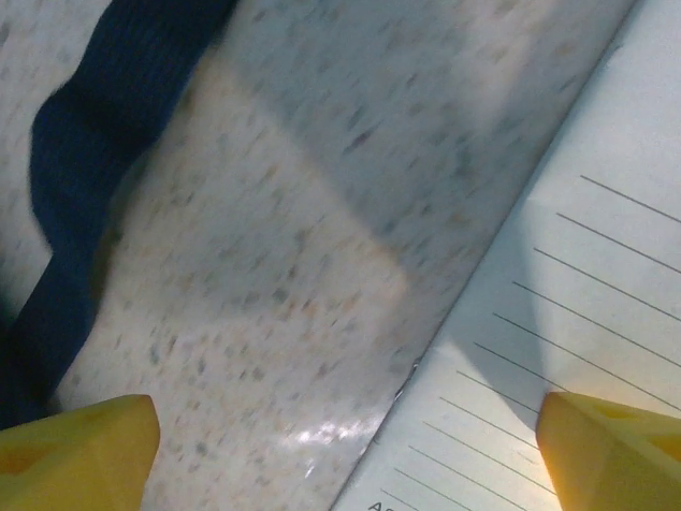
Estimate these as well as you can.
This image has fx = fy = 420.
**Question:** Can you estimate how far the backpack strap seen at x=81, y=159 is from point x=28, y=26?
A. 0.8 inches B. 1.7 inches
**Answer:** B. 1.7 inches

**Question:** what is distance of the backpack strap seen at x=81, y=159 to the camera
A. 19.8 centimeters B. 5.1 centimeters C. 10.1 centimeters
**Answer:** C. 10.1 centimeters

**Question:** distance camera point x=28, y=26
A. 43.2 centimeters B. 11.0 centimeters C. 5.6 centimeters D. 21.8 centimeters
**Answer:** B. 11.0 centimeters

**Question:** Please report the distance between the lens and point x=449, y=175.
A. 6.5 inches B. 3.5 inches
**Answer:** B. 3.5 inches

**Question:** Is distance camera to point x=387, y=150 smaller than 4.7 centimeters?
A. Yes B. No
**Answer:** B. No

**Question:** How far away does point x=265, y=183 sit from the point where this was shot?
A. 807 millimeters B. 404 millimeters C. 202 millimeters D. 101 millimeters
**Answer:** D. 101 millimeters

